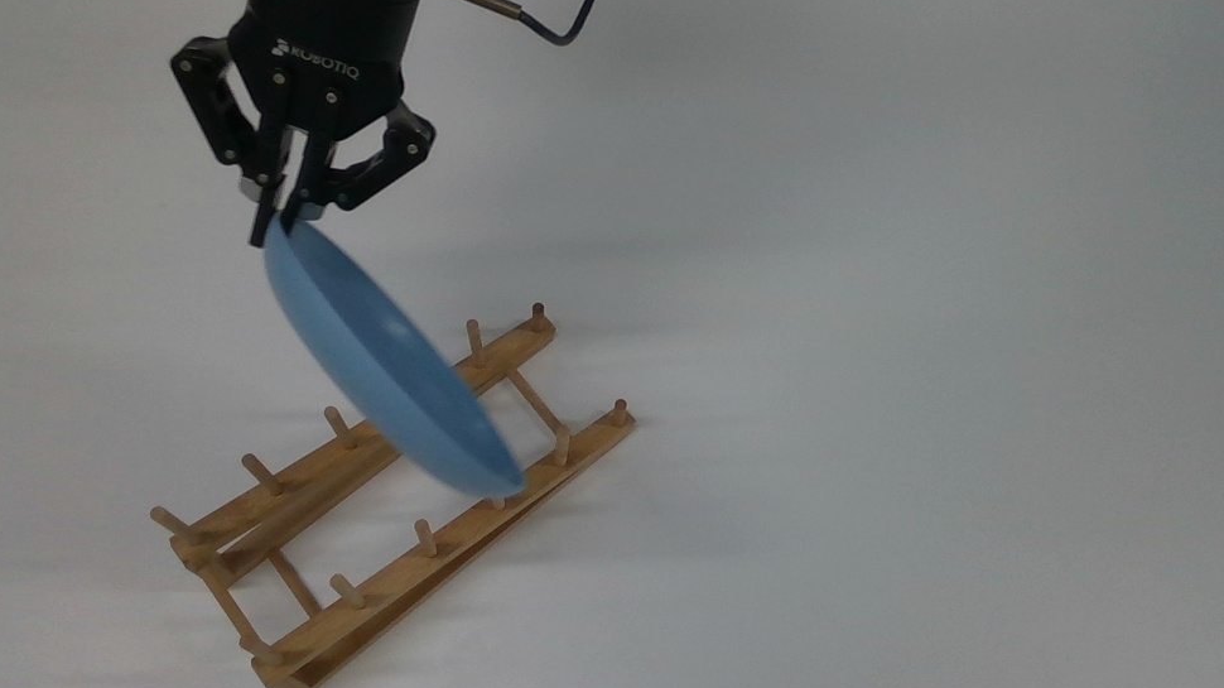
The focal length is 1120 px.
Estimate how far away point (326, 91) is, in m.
0.530
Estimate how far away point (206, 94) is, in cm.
54.1
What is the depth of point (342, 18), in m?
0.494
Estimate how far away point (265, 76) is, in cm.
52.7
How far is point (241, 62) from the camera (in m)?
0.533
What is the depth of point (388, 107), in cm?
54.2
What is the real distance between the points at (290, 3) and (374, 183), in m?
0.103
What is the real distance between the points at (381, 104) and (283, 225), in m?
0.089
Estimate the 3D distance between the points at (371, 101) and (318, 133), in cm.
3.0
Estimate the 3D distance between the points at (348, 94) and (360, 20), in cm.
5.1
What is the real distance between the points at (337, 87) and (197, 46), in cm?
7.3
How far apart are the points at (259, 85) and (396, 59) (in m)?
0.069
